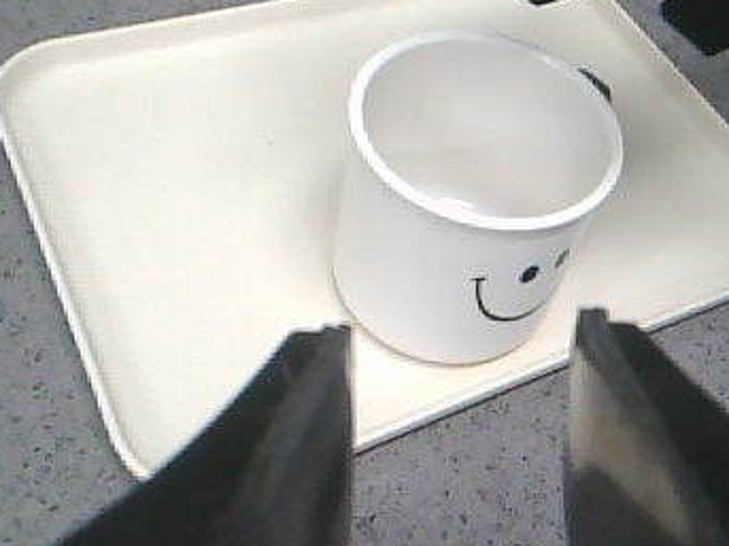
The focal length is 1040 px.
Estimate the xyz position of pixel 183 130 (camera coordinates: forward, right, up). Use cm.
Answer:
(43.8, -7.5, 5.9)

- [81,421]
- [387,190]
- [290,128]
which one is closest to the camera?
[387,190]

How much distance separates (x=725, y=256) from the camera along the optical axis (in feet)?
1.434

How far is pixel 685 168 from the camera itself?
46.7 cm

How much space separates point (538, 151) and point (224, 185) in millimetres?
128

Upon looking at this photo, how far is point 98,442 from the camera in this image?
35.1cm

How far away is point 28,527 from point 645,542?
0.276 meters

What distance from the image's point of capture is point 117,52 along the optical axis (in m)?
0.456

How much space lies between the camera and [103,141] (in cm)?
42.8

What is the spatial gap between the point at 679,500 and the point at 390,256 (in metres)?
0.261

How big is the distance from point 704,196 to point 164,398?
0.249 meters

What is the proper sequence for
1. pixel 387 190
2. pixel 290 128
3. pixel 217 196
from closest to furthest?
pixel 387 190 < pixel 217 196 < pixel 290 128

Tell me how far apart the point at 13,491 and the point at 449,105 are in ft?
0.630

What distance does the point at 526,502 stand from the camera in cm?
35.8

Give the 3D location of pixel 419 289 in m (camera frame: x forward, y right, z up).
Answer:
(0.345, 0.018, -0.006)

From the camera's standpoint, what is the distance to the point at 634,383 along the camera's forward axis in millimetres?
98

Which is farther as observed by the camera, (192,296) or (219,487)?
(192,296)

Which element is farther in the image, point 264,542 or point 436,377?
point 436,377

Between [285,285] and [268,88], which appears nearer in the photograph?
[285,285]

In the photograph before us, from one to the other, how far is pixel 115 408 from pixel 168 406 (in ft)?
0.058

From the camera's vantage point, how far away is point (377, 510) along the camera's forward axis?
1.144 ft

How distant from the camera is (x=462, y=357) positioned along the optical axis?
14.70 inches

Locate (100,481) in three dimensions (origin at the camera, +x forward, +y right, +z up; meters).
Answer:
(0.343, -0.080, -0.063)
